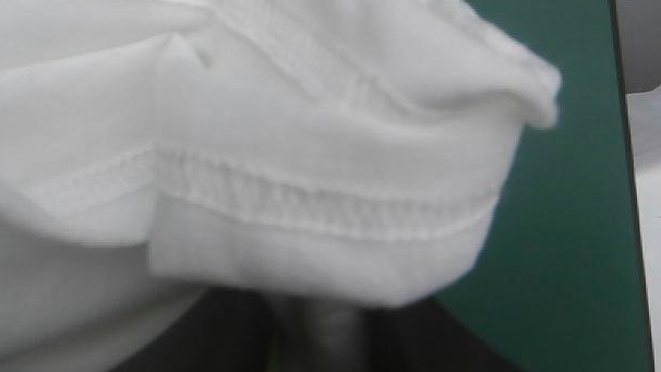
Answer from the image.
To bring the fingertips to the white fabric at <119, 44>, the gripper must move 4.9 centimetres to the left, 4.7 centimetres up and 3.0 centimetres forward.
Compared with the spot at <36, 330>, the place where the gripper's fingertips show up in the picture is higher.
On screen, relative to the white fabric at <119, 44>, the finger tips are lower.
